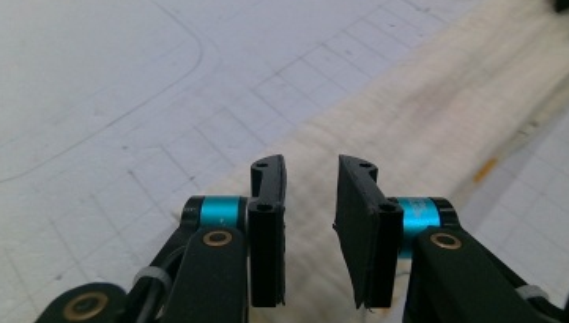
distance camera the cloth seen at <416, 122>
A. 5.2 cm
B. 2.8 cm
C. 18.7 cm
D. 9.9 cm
C

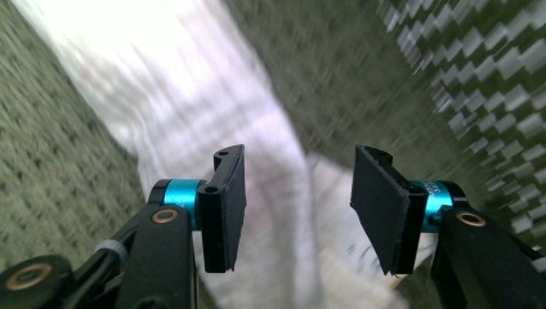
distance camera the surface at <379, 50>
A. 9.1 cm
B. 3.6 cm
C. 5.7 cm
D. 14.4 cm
D

